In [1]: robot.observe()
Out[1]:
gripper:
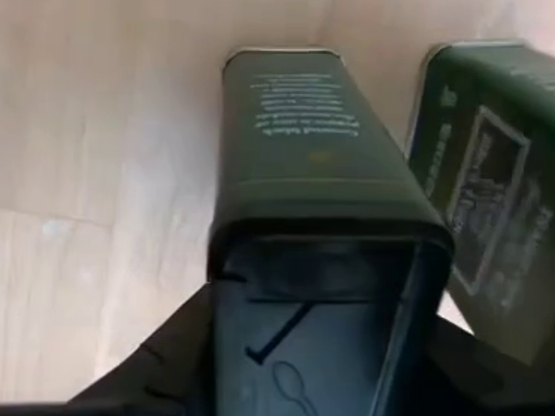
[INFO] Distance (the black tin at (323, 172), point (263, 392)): 36 mm.
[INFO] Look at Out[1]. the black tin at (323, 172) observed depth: 72 mm.
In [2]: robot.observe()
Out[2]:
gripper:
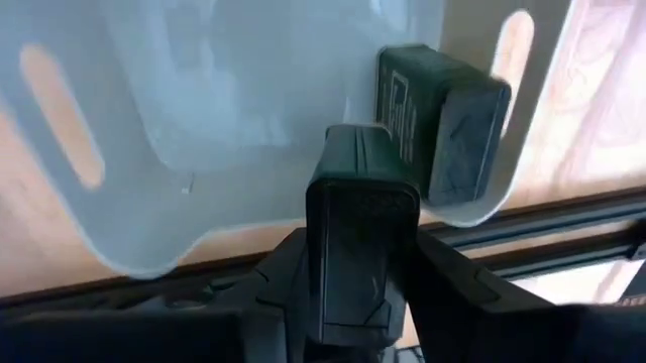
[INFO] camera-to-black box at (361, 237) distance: 87 mm.
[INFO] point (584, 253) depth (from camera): 312 mm.
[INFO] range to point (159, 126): 196 mm.
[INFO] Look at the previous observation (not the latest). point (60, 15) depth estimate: 121 mm.
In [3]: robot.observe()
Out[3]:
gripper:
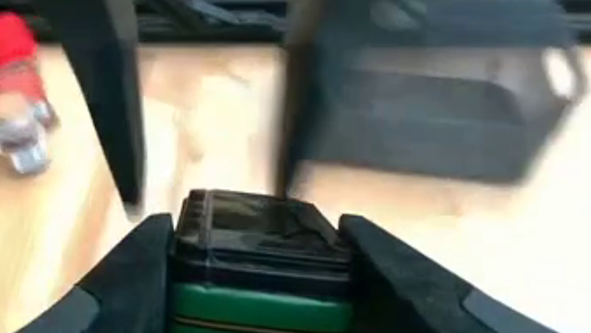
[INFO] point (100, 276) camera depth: 76 mm.
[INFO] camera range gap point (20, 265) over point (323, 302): 272 mm.
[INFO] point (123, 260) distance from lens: 81 mm.
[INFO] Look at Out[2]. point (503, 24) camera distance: 200 mm.
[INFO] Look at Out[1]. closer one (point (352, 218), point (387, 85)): Point (352, 218).
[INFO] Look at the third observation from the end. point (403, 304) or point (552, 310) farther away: Point (552, 310).
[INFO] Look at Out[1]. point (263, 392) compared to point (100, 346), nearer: Point (263, 392).
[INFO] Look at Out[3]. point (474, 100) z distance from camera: 495 mm.
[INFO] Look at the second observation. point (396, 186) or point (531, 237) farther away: Point (531, 237).
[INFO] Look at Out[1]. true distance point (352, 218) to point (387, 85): 91 mm.
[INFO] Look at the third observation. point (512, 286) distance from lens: 373 mm.
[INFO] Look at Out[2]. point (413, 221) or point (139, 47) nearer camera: Point (413, 221).
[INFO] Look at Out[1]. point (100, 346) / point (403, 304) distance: 153 mm.
